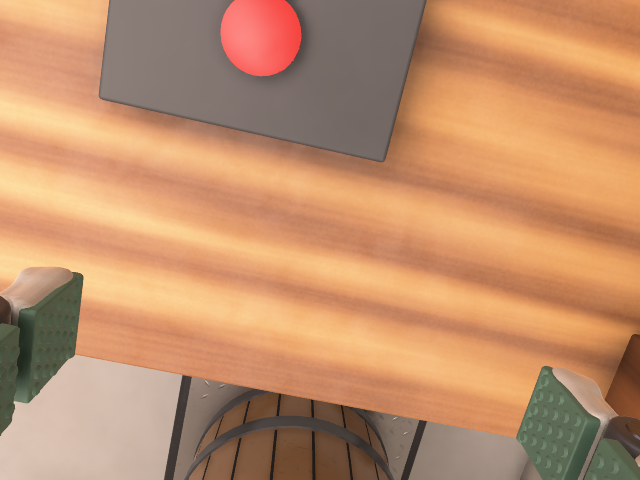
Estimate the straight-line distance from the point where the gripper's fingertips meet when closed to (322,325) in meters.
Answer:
0.19

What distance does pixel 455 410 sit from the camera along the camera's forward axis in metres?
0.36

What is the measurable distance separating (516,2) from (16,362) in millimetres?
277

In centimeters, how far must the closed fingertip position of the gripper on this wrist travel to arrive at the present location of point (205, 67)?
17.0

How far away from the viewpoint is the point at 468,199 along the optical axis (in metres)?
0.32

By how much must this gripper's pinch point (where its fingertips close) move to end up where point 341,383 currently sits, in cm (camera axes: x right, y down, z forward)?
(1.5, 5.7, 20.3)

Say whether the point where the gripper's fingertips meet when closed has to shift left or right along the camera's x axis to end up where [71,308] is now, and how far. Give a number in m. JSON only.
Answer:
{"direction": "left", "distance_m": 0.056}

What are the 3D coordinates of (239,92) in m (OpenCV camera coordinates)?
(-0.038, -0.069, 0.270)

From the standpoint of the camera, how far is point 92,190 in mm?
312

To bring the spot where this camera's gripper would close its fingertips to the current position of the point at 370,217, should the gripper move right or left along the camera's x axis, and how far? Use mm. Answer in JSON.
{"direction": "right", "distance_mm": 30}

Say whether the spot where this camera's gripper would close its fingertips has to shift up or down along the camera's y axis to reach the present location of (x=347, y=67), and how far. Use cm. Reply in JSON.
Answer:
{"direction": "up", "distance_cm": 11.1}

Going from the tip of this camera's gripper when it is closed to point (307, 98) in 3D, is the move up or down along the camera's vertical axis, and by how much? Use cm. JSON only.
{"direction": "up", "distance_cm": 9.7}

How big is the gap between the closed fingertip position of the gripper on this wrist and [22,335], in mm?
66

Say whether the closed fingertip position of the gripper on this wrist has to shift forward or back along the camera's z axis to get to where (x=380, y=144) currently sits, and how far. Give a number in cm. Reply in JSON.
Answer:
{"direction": "forward", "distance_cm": 13.1}

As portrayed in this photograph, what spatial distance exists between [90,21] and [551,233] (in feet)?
0.89

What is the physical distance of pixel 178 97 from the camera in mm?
270

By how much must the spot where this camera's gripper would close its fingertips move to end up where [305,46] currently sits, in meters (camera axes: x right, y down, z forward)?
(-0.004, -0.119, 0.118)

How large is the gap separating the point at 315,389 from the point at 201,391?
78.2 centimetres

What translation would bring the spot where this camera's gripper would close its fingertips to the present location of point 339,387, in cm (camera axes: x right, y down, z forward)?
(1.4, 6.0, 20.3)

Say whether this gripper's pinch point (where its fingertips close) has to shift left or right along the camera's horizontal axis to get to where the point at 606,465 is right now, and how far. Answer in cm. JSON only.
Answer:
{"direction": "right", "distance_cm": 6.0}
